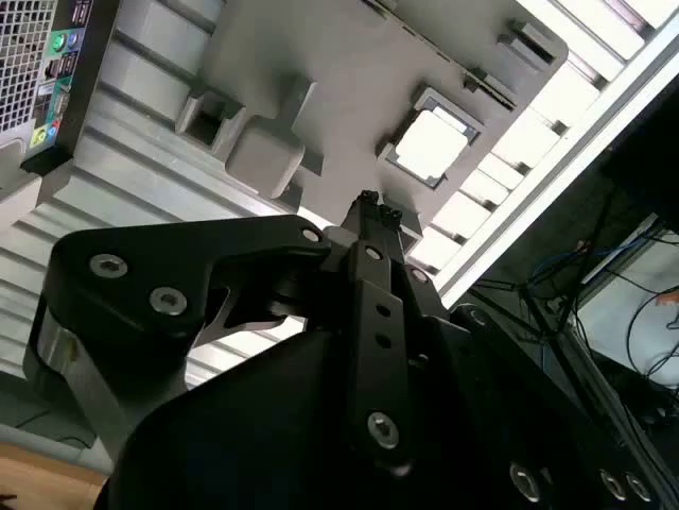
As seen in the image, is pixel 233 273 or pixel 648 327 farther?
pixel 648 327

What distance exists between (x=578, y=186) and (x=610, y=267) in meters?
0.257

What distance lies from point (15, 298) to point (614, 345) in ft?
5.345

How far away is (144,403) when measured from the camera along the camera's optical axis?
0.219ft

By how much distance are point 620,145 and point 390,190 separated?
1.149 metres

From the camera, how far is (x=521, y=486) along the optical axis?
0.213 ft

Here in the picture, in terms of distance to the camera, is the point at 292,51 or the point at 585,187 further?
the point at 585,187

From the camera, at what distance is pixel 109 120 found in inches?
12.93

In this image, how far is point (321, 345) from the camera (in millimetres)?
85

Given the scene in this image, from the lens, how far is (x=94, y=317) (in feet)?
0.227

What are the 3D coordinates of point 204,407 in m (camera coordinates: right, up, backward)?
(-0.020, -0.023, -0.062)

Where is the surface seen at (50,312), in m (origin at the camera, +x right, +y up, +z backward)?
(-0.052, -0.011, -0.075)

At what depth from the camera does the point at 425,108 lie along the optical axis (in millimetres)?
302

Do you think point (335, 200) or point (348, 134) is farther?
point (335, 200)

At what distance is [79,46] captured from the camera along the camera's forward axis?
0.281 meters

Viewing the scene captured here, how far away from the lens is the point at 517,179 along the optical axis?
1.144ft

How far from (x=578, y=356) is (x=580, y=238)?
1.343 feet

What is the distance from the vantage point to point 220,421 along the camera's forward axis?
61 millimetres

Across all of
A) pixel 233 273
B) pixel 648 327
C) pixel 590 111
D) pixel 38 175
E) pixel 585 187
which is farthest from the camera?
pixel 648 327

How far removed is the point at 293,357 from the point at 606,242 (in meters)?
1.509

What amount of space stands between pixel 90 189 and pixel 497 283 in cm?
125.8

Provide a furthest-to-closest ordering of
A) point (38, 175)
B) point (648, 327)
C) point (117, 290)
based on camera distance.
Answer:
point (648, 327) → point (38, 175) → point (117, 290)

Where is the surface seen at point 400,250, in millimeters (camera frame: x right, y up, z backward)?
(22, 1, -145)
